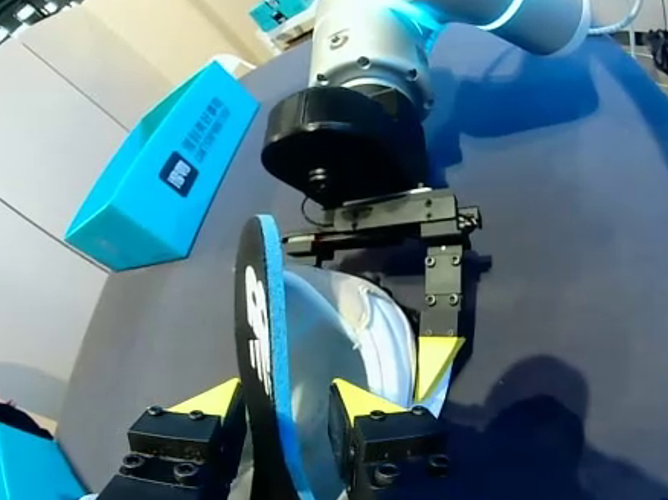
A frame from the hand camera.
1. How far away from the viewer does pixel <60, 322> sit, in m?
1.042 meters.
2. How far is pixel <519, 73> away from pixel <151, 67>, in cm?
232.9 centimeters.
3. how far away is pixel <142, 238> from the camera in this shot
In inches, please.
15.7 inches.
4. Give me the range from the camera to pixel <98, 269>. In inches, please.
50.5 inches.
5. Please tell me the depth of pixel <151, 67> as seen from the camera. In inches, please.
68.4 inches.
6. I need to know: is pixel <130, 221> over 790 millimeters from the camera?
Nope.
